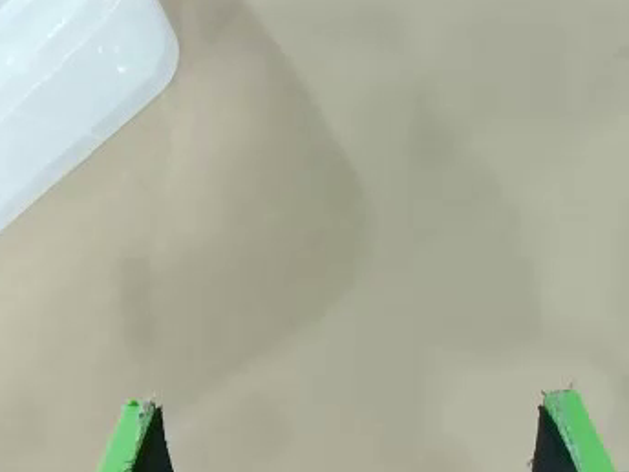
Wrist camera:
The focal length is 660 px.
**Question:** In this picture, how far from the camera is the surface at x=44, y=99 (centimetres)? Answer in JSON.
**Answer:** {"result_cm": 19.2}

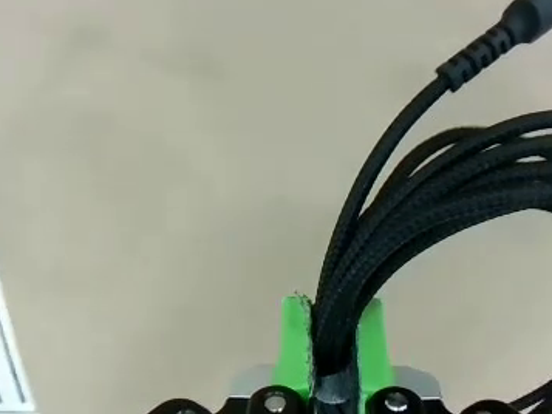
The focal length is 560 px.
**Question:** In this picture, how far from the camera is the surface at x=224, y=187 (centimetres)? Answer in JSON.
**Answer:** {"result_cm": 34.3}

